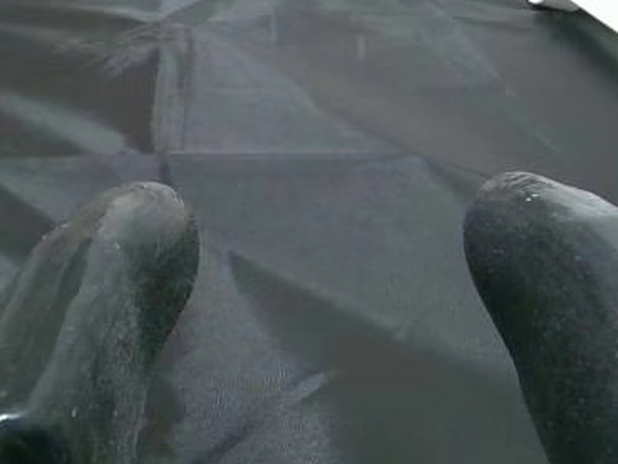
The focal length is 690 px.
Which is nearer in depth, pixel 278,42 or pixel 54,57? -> Pixel 54,57 is in front.
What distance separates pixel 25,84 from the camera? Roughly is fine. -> Roughly 28 centimeters from the viewpoint.
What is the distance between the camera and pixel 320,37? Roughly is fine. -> 40 centimeters, roughly.
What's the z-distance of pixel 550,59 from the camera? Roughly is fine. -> 43 centimeters, roughly.
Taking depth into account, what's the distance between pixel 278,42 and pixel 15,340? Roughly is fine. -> 33 centimeters
